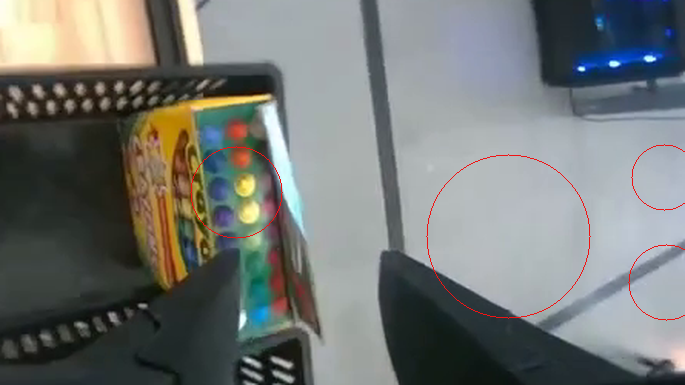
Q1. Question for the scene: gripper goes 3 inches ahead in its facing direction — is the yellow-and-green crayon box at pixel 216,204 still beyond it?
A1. no

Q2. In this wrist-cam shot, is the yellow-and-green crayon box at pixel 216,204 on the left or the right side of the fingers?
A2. left

